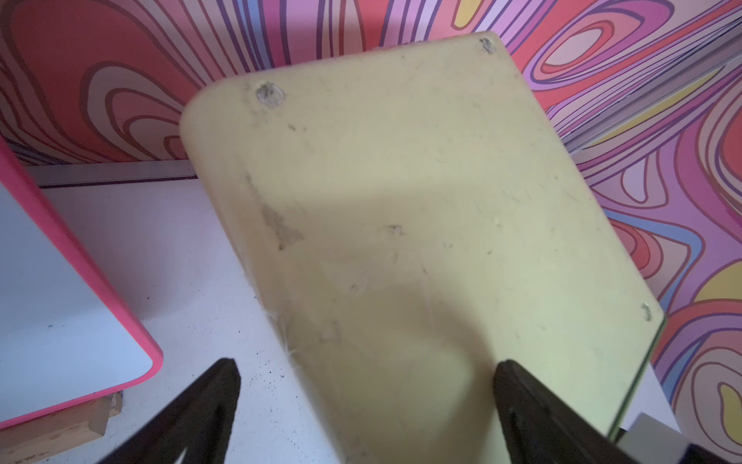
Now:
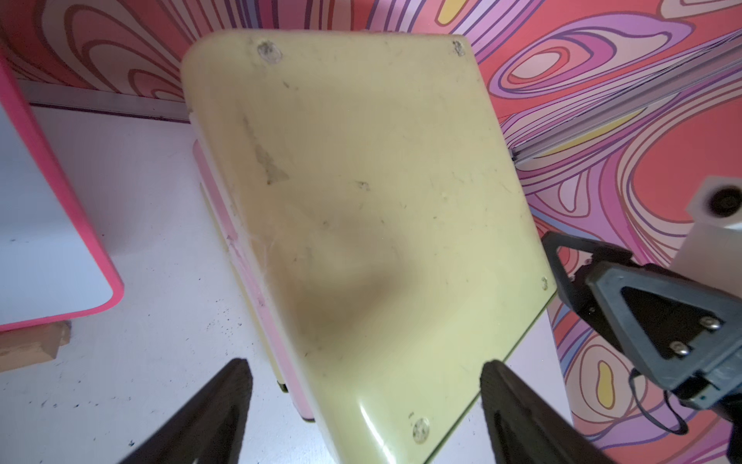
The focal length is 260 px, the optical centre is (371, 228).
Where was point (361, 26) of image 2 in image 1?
[374, 48]
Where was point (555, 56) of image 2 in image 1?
[597, 32]
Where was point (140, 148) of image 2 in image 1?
[177, 208]
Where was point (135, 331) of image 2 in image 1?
hidden
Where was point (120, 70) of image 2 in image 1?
[156, 139]
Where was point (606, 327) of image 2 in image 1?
moved
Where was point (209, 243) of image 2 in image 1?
[246, 292]
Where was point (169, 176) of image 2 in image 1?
[205, 231]
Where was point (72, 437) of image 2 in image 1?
out of view
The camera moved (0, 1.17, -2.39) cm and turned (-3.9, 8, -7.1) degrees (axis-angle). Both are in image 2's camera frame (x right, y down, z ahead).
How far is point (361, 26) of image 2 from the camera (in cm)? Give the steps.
Match in image 1: (374, 48)
Lens distortion: small, but non-square pixels can throw off triangulation
Estimated depth ≈ 27.1 cm
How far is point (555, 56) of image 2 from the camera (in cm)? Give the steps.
Match in image 1: (597, 32)
Lens distortion: small, but non-square pixels can throw off triangulation
Estimated depth ≈ 37.2 cm
